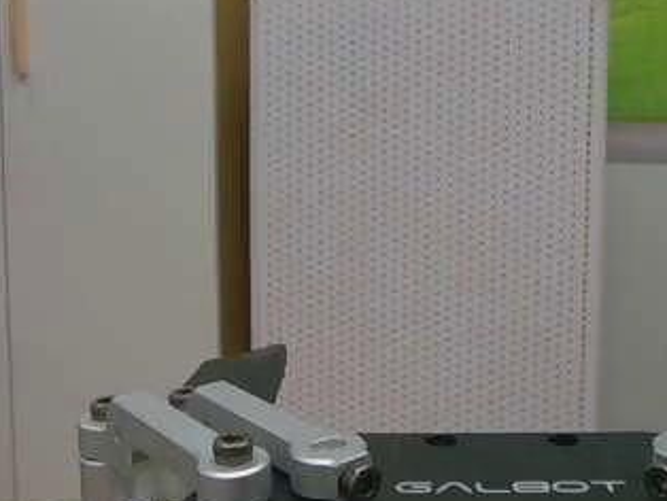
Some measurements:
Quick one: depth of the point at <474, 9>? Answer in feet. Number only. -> 3.9
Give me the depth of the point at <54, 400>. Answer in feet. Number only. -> 5.1
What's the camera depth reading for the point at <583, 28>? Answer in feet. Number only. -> 3.8
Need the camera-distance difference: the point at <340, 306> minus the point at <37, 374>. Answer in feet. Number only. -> -0.7
